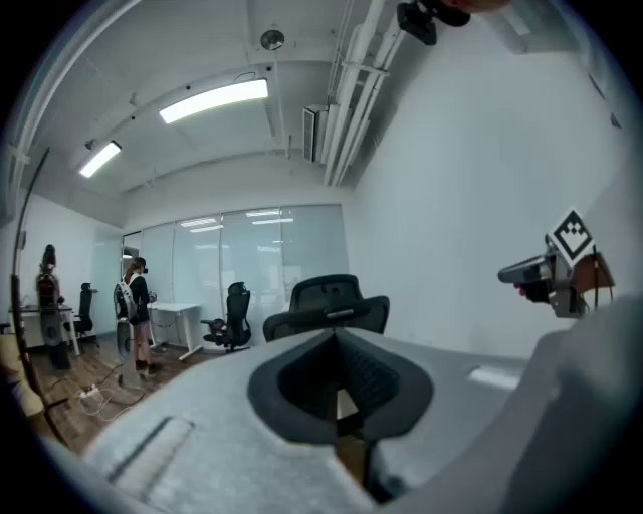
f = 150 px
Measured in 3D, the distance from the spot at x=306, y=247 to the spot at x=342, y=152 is 4.9 feet.
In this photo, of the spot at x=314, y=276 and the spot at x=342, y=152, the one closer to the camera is the spot at x=342, y=152.
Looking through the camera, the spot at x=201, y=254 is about 7.1 feet away.
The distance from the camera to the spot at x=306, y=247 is 7.9 feet.
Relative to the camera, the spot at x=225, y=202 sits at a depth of 7.6 feet.
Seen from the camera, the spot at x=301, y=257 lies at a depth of 7.8 feet.
